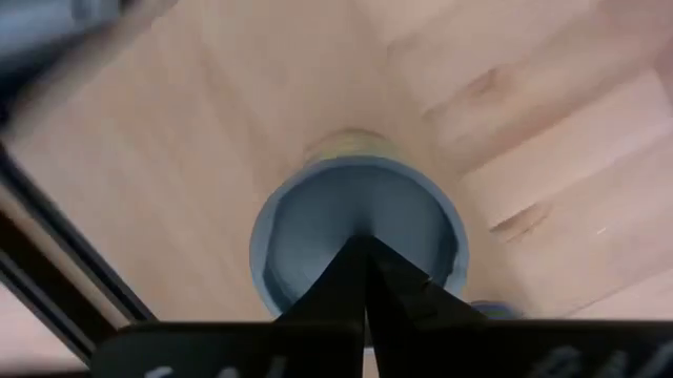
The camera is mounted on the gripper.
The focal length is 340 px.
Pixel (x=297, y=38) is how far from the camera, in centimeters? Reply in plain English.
The depth of pixel (x=297, y=38) is 16.2 cm.

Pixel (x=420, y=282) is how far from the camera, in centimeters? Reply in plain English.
The depth of pixel (x=420, y=282) is 7.3 cm.

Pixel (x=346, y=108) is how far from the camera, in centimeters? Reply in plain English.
The depth of pixel (x=346, y=108) is 17.1 cm.

